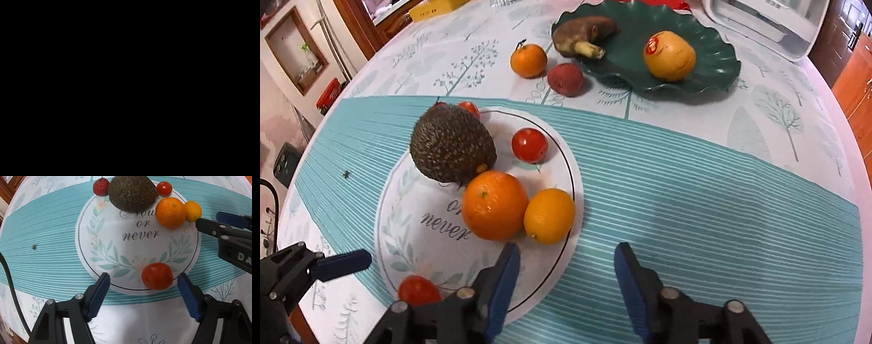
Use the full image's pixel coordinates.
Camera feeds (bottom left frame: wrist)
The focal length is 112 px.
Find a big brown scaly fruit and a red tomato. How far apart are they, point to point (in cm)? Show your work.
Big brown scaly fruit: at (132, 190), depth ~ 12.4 cm
Red tomato: at (157, 275), depth ~ 12.0 cm
Gap across the image ~ 10.5 cm
Depth gap = 12.4 - 12.0 = 0.4 cm
Straight-line distance = sqrt(gap across the image**2 + depth gap**2) = sqrt(10.5**2 + 0.4**2) = 10.5 cm
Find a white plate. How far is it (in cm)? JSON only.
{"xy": [100, 264], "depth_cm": 14.2}
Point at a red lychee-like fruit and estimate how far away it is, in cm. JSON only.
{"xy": [100, 186], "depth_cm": 15.7}
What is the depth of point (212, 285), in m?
0.142
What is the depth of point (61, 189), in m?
0.183
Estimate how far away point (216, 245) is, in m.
0.164
